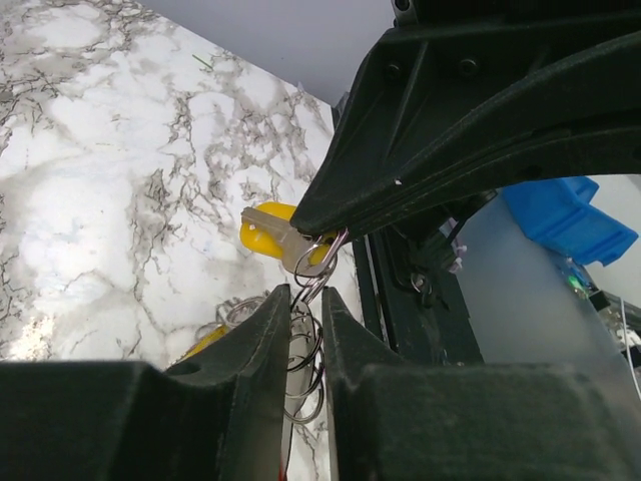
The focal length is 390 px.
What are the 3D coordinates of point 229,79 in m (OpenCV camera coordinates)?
(-0.122, -0.217, 0.511)

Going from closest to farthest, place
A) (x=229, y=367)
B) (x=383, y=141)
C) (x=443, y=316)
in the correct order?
1. (x=229, y=367)
2. (x=383, y=141)
3. (x=443, y=316)

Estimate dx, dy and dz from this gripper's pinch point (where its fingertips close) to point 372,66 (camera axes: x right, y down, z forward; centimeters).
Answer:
(2.5, -8.7, 0.0)

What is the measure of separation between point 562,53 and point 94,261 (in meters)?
0.28

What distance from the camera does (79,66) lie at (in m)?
0.37

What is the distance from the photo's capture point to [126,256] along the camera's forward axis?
279mm

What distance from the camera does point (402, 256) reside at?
0.46 meters

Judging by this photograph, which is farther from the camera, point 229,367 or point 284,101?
point 284,101

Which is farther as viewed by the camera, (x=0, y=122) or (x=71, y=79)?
(x=71, y=79)

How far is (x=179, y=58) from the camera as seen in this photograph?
0.48 meters

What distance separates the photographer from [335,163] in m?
0.14

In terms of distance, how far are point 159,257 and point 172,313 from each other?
4.8cm

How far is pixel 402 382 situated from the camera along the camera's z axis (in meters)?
0.03

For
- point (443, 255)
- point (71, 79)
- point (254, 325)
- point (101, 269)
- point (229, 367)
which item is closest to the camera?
point (229, 367)

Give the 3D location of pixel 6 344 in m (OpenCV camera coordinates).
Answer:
(-0.171, 0.053, 0.210)

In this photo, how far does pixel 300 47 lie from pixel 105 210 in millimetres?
441

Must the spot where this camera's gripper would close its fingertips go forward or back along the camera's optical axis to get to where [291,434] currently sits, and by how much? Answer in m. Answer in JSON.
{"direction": "forward", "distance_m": 0.115}

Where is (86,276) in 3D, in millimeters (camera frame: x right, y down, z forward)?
(-155, 20, 255)

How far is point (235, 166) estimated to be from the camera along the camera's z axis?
0.41m

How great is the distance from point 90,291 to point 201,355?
209 mm

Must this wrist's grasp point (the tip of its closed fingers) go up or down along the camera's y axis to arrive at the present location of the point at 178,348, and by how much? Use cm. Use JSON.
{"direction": "down", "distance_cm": 5.0}

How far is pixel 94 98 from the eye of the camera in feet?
1.17

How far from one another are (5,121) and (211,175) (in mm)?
160

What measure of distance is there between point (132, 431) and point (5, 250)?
0.27 meters

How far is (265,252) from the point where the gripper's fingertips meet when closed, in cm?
2.3

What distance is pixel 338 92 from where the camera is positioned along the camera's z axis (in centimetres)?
67.5
